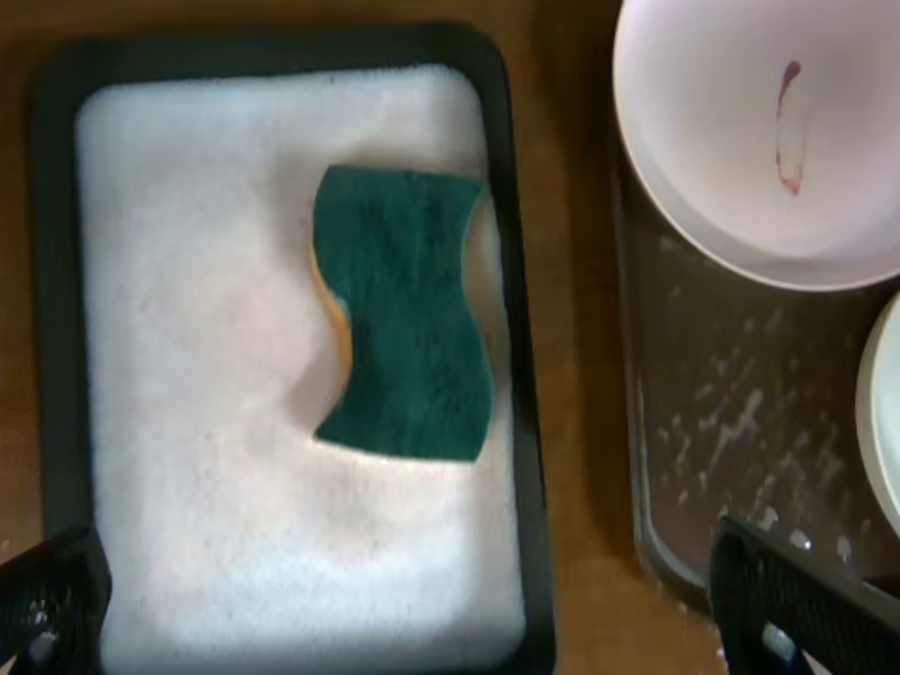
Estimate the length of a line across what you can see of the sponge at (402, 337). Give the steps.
Actual size ≈ 11.4 cm
Opposite edges: (401, 170), (404, 457)
Size in pixels = √((404 - 401)² + (457 - 170)²) = 287 px
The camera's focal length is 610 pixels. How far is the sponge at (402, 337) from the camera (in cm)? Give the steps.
Distance from the camera = focal length × actual size / size in pixels = 610 × 11.4 / 287 = 24.2 cm
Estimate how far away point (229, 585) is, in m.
0.25
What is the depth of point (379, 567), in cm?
25.8
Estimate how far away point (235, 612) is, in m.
0.25
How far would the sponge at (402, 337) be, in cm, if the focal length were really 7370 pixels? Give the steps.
Distance from the camera = focal length × actual size / size in pixels = 7370 × 11.4 / 287 = 292.7 cm
